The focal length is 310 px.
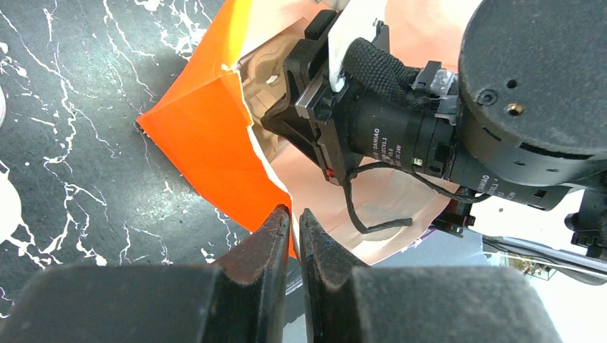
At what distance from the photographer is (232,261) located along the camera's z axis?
0.082 meters

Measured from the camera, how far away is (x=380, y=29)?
17.4cm

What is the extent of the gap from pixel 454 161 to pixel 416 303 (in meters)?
0.138

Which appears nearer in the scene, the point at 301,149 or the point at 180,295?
the point at 180,295

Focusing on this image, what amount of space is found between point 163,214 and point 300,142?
0.199 metres

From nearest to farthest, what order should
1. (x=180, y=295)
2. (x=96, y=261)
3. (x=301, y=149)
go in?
1. (x=180, y=295)
2. (x=301, y=149)
3. (x=96, y=261)

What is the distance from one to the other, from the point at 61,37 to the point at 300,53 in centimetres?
26.0

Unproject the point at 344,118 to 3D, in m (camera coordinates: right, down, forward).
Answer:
(0.025, -0.030, 0.168)

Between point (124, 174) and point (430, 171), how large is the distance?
0.985 feet

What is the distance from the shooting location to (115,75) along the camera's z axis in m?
0.309

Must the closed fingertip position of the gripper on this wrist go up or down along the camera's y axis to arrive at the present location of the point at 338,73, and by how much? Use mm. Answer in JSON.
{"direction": "up", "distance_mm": 69}

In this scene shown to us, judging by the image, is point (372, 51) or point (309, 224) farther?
point (372, 51)

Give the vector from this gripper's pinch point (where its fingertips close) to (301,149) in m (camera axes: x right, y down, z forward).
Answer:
(0.005, -0.038, 0.099)

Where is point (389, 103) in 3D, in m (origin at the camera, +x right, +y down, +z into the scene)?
(0.048, -0.037, 0.161)

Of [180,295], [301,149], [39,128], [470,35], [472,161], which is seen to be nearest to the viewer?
[180,295]

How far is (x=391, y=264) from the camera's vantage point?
0.574 meters

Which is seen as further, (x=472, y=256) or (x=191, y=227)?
(x=472, y=256)

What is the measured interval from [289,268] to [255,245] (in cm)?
37.8

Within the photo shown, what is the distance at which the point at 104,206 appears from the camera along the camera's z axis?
1.042 ft

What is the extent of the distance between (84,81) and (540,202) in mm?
369

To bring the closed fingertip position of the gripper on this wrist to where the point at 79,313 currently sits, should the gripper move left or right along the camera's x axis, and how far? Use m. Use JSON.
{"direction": "left", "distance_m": 0.019}

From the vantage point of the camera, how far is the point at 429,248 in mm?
631

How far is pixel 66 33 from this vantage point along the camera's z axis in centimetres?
28.4

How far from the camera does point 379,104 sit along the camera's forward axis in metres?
0.164

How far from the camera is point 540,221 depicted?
35.9 centimetres

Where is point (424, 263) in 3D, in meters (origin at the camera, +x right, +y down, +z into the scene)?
(0.257, 0.181, 0.627)

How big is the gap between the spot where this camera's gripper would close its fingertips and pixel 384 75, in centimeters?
8.4
